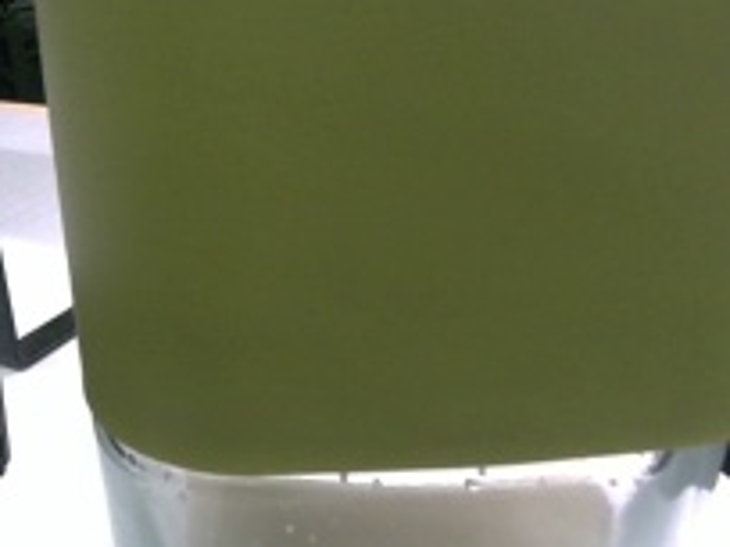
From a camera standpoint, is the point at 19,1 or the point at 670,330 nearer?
the point at 670,330

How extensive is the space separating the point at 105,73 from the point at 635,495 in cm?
4.4

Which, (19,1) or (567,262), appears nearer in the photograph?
(567,262)

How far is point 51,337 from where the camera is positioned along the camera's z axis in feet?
0.70

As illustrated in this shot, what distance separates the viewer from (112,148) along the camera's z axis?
0.05 meters

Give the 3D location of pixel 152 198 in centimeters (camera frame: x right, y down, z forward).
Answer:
(-1.3, -0.5, 4.7)

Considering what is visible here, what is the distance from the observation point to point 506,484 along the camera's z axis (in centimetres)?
5.1

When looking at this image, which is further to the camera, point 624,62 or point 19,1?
point 19,1

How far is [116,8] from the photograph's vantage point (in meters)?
0.04

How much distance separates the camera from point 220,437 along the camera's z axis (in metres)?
0.05

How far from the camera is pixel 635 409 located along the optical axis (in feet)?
0.16

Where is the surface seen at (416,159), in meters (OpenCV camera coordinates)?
(0.003, -0.007, 0.046)

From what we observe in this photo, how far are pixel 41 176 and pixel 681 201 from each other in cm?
35.4

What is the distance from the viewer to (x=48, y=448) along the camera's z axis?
17.1 cm

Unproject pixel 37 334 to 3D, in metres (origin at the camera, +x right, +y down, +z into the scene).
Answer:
(-0.094, 0.017, 0.214)

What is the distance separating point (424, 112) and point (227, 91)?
11 millimetres

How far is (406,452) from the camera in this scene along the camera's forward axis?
0.156 feet

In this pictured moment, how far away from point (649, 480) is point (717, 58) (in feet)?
0.09

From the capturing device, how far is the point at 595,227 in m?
0.05

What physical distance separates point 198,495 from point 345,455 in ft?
0.04

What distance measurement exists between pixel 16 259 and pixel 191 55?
254 mm
